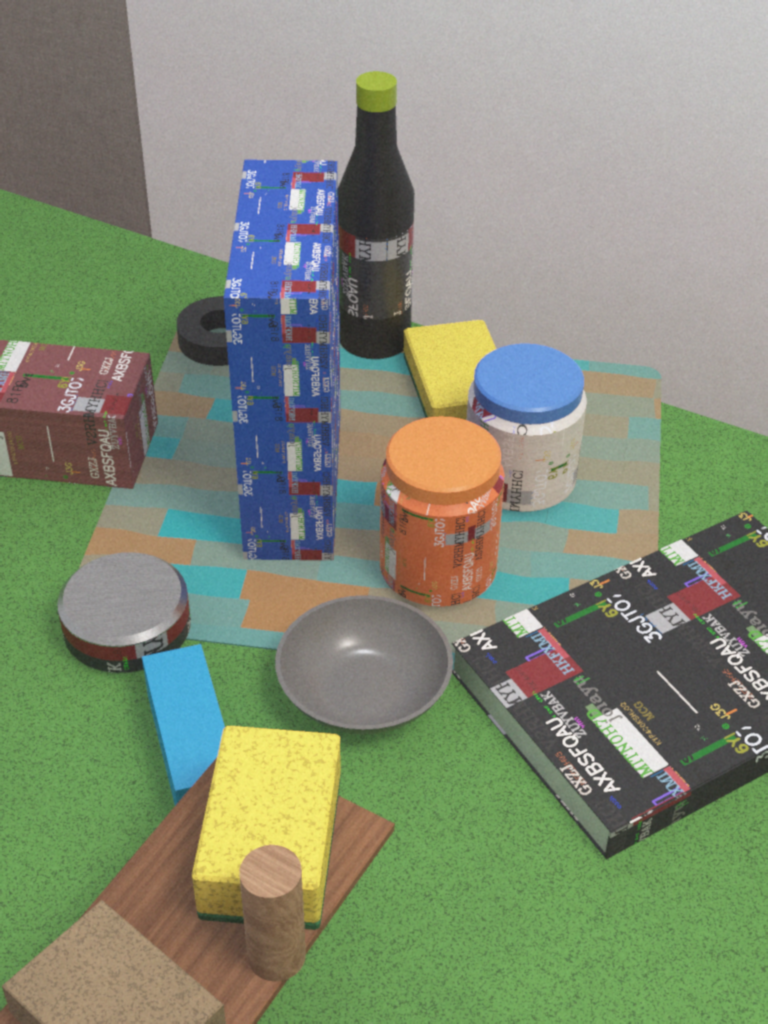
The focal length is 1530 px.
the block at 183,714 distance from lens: 36.6 inches
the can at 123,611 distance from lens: 39.1 inches
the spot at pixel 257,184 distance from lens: 40.1 inches
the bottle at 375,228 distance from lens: 45.8 inches
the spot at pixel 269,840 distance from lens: 30.4 inches
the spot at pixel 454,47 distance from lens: 55.6 inches
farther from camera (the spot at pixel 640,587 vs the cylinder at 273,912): The spot at pixel 640,587
